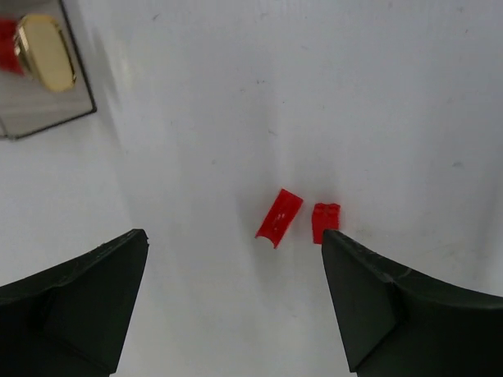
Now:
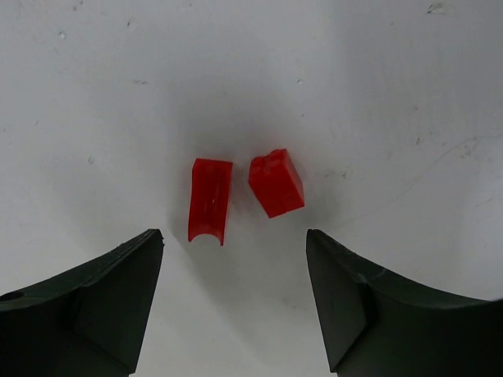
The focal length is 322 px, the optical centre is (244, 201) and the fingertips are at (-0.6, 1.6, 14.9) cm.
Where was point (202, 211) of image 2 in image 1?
[271, 222]
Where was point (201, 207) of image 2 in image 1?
[272, 219]
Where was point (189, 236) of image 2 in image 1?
[256, 235]
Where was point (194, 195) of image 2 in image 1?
[271, 210]
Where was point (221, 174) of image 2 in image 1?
[294, 204]
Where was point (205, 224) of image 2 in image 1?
[269, 231]
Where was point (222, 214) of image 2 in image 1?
[283, 229]
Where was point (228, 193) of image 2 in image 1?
[293, 217]
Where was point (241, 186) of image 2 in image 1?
[303, 216]
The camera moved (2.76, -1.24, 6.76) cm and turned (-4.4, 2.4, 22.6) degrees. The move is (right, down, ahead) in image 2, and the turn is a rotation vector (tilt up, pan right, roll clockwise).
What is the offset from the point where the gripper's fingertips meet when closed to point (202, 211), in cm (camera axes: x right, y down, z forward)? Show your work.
Match in image 1: (271, 222)
Lens distortion: small
With the camera's turn undone = (271, 222) rotated by (4.4, -2.4, -22.6) degrees = (259, 189)
Disparity in x = 259 - 202 = 57 px
Pixels from centre = 259 - 244 = 15 px
Depth = (focal length × move right - pixels from centre × move ahead) / disparity = (322 × 2.76 - 15 × 6.76) / 57 = (888.72 - 101.4) / 57 = 787.32 / 57 = 13.8 cm
Right of the camera = (x - centre x) × depth / focal length = (202 - 244) × 13.8 / 322 = -1.8 cm
Down from the camera = (y - centre y) × depth / focal length = (211 - 201) × 13.8 / 322 = 0.4 cm
From the fingertips = (right, down, depth) - fingertips = (-1.8, 0.4, 13.8) - (-0.6, 1.6, 14.9) = (-1.2, -1.2, -1.1) cm
Between the fingers? maybe
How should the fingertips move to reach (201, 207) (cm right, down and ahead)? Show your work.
Match in image 1: (272, 219)
Lens distortion: small
With the camera's turn undone = (272, 219) rotated by (4.4, -2.4, -22.6) degrees = (259, 185)
Disparity in x = 259 - 201 = 58 px
Pixels from centre = 259 - 244 = 15 px
Depth = (focal length × move right - pixels from centre × move ahead) / disparity = (322 × 2.76 - 15 × 6.76) / 58 = (888.72 - 101.4) / 58 = 787.32 / 58 = 13.6 cm
Right of the camera = (x - centre x) × depth / focal length = (201 - 244) × 13.6 / 322 = -1.8 cm
Down from the camera = (y - centre y) × depth / focal length = (207 - 201) × 13.6 / 322 = 0.3 cm
From the fingertips = (right, down, depth) - fingertips = (-1.8, 0.3, 13.6) - (-0.6, 1.6, 14.9) = (-1.2, -1.3, -1.3) cm
Between the fingers? no
